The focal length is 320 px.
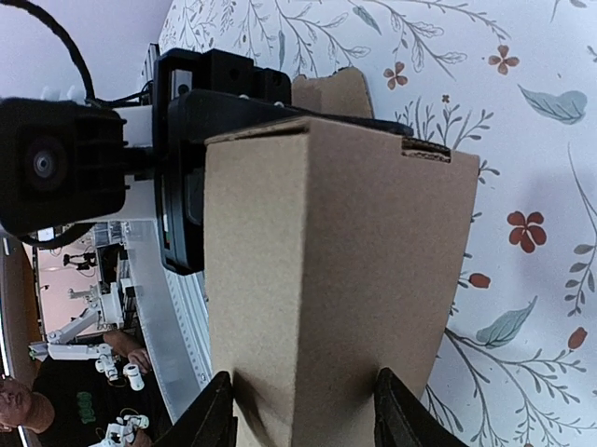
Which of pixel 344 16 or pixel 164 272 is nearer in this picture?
pixel 344 16

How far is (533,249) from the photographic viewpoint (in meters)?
0.10

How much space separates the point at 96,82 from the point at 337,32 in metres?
0.64

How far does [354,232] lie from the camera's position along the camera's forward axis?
70 mm

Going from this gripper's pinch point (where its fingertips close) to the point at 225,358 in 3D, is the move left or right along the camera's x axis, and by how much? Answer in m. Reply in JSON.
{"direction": "left", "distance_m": 0.026}

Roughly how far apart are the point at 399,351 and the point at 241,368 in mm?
53

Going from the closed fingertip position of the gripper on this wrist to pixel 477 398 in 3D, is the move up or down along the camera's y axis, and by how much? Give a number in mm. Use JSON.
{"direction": "down", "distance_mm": 29}

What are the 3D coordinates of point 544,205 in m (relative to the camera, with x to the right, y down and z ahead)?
(0.091, -0.006, 0.094)

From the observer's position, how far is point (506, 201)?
4.18 inches

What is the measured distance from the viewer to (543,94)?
0.291 feet

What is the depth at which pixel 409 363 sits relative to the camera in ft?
0.36

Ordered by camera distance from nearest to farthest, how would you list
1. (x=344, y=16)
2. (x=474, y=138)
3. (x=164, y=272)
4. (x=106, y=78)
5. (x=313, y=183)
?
(x=313, y=183) < (x=474, y=138) < (x=344, y=16) < (x=164, y=272) < (x=106, y=78)

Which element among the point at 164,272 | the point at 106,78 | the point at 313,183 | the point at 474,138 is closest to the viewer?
the point at 313,183

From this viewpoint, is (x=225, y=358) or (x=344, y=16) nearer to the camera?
(x=225, y=358)

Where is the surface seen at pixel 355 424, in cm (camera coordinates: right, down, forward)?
(1.9, 6.9, 9.2)

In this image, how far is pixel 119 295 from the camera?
96.6 cm

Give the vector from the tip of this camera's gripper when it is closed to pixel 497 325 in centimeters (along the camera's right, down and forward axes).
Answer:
(8.1, -1.0, 1.7)

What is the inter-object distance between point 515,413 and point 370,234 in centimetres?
11.6

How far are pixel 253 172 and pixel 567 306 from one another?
0.394 ft

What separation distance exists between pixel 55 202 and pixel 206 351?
1.129ft

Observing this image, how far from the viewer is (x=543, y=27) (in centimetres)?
8.2

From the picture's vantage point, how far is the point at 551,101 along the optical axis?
0.09 meters

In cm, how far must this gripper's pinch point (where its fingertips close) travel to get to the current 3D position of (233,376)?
2.3

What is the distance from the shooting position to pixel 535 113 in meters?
0.09

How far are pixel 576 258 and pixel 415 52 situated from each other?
0.11 metres

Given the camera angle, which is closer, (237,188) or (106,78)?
(237,188)

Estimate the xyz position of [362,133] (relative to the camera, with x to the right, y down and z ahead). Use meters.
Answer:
(0.013, -0.019, 0.066)
